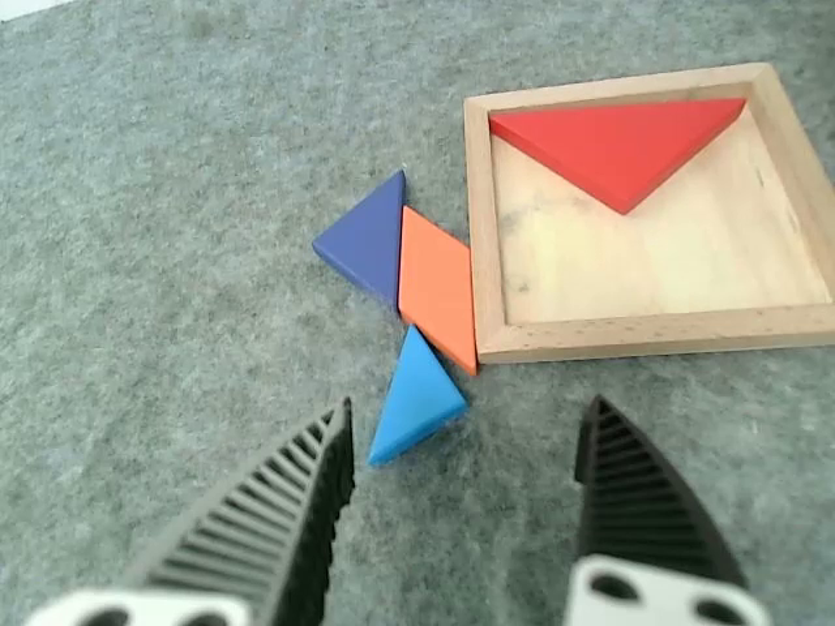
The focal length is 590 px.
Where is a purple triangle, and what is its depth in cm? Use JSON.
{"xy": [368, 241], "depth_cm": 21.5}
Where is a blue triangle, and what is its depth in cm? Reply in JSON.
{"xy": [414, 403], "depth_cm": 17.9}
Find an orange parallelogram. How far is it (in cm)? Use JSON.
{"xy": [436, 288], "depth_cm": 20.3}
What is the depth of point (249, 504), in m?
0.092
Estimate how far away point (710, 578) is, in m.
0.079
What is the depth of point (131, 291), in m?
0.234
